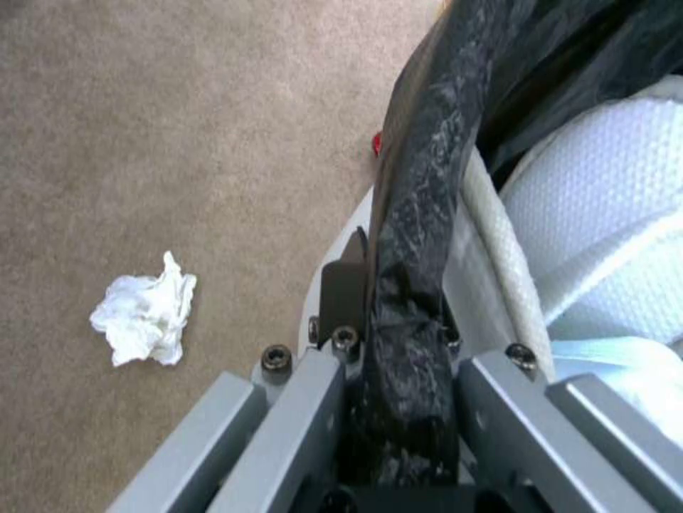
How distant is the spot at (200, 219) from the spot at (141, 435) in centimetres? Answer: 20.2 cm
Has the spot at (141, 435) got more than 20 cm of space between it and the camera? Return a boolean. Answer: True
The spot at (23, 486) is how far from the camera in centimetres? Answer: 32.1 cm
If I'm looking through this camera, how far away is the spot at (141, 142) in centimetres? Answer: 46.4 cm
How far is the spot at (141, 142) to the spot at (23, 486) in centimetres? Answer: 30.9 cm
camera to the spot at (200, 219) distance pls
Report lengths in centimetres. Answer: 45.7 cm
